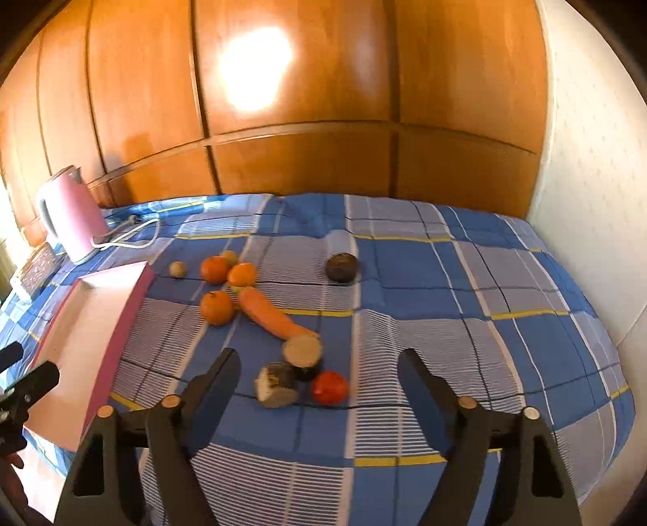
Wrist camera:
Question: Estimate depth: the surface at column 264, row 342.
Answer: About 0.248 meters.

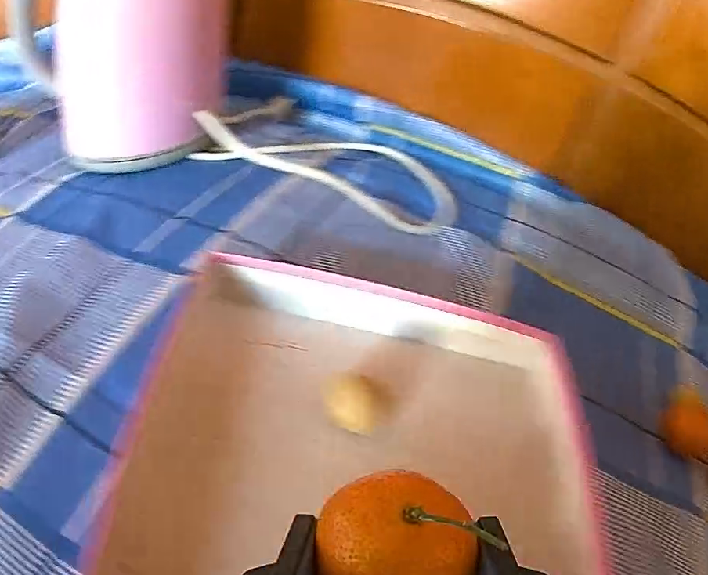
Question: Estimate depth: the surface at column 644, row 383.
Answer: About 0.292 meters.

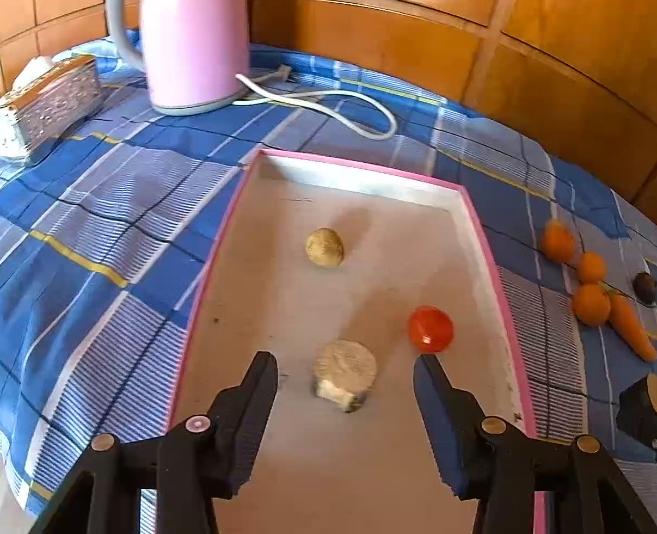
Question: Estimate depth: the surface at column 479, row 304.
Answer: About 0.228 meters.

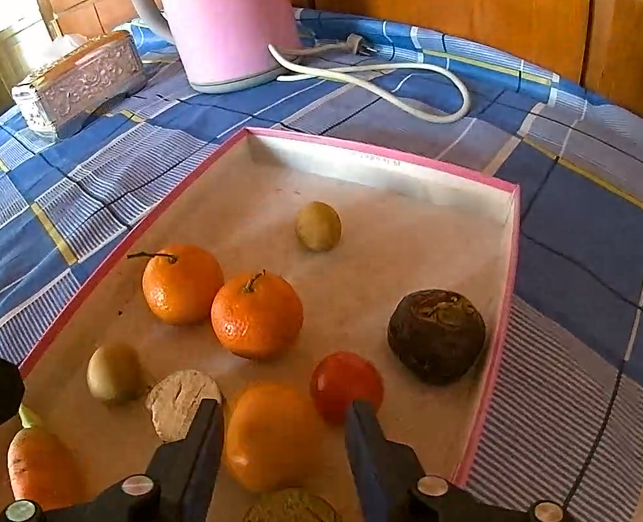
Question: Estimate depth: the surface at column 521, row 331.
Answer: About 0.181 meters.

